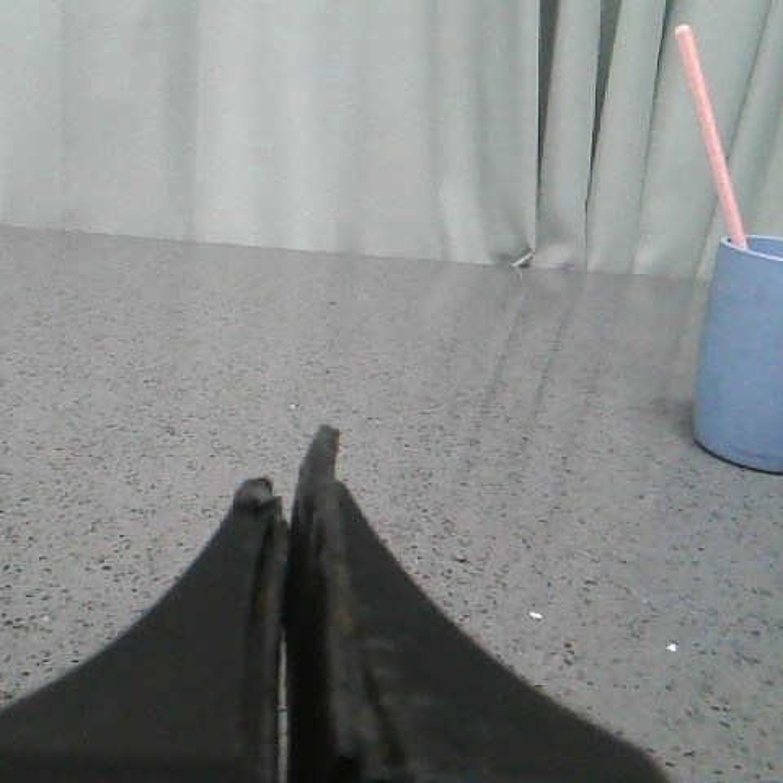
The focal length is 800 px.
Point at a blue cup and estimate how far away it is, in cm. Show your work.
Position in the image: (759, 384)
Edge pixels: (758, 237), (758, 468)
Span in the image = 468 − 237 = 231 px
Real span ≈ 11.9 cm
Distance = focal length × real span ÷ span in the image = 800 × 11.9 ÷ 231 = 41.2 cm
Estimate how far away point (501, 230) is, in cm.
80.0
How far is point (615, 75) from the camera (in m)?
0.760
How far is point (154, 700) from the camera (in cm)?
6.0
